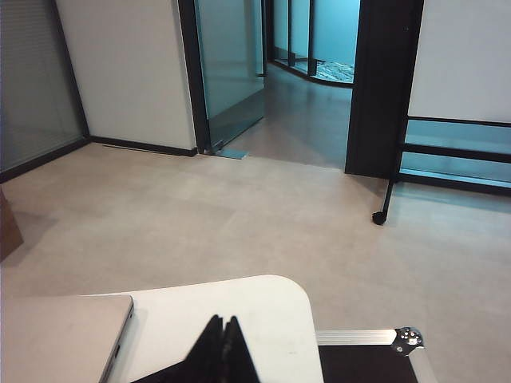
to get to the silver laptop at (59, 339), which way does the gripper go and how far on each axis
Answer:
7.4 inches to the left; 8.9 inches down; 6.3 inches forward.
